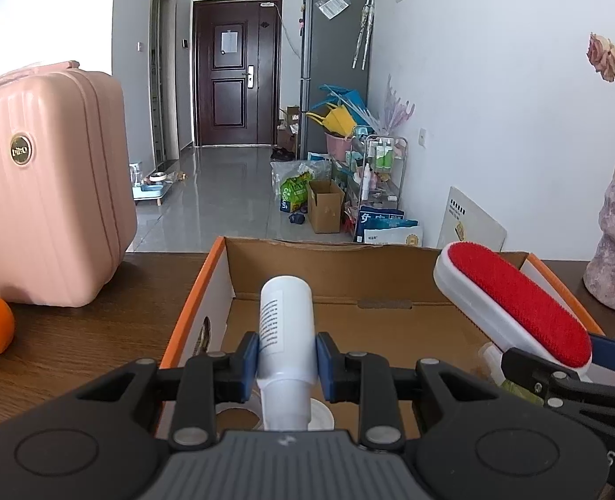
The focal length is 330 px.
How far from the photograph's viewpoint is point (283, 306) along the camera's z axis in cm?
15.0

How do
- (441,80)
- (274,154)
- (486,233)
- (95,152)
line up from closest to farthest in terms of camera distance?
1. (95,152)
2. (486,233)
3. (441,80)
4. (274,154)

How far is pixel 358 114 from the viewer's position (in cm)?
200.5

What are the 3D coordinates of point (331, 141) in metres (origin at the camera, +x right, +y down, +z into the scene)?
(0.193, -0.836, 2.451)

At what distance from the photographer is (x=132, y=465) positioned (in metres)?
0.044

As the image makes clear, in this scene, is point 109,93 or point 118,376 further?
point 109,93

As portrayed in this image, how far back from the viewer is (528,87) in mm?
742

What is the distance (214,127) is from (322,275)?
174.19 inches

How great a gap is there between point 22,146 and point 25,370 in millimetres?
195

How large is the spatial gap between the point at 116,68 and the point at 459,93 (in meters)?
2.308

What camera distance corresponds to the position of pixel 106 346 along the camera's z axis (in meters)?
0.245

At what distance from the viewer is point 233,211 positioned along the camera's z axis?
2455 millimetres

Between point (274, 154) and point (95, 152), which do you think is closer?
point (95, 152)

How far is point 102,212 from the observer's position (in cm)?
26.9

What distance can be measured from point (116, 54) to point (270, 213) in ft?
5.798

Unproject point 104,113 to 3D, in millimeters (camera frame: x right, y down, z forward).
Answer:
(-190, -132, 250)

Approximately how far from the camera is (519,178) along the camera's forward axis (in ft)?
2.813
